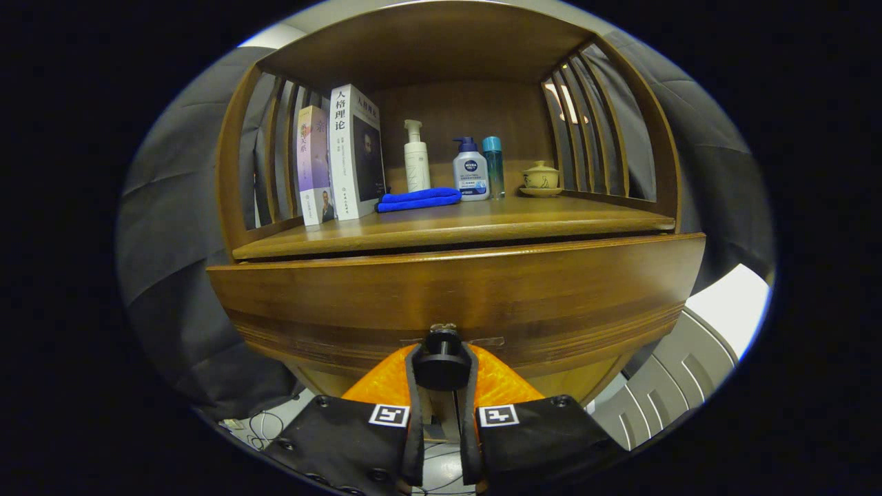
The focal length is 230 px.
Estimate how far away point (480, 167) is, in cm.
37.5
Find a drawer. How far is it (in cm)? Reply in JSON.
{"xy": [455, 296], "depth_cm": 15.5}
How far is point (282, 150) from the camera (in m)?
0.278
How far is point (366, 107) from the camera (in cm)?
32.1
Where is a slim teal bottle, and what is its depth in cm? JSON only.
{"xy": [493, 165], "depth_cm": 38.9}
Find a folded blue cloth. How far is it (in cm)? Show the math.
Position in the image: (419, 200)
Edges: (377, 204), (461, 194)
Apparent span = √((461 − 377)² + (204 − 194)²) = 85 px
True span ≈ 13.9 cm
Distance = focal length × true span / apparent span = 230 × 13.9 / 85 = 37.6 cm
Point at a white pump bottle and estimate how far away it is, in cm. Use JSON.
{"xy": [416, 162], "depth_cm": 38.5}
